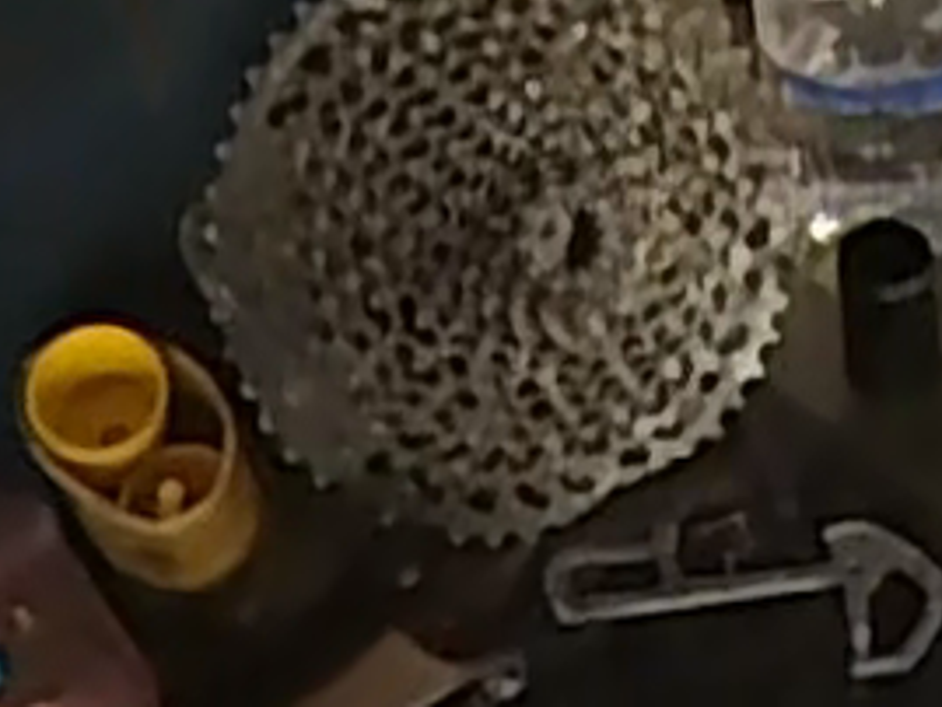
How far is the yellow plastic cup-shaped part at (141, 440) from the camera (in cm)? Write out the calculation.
Opposite edges: (61, 331), (231, 574)
Real size ~ 9.1 cm
Apparent size = sqrt((231 - 61)**2 + (574 - 331)**2) = 297 px
Focal length ~ 2300 px
Distance = focal length * real size / apparent size = 2300 * 9.1 / 297 = 70.5 cm
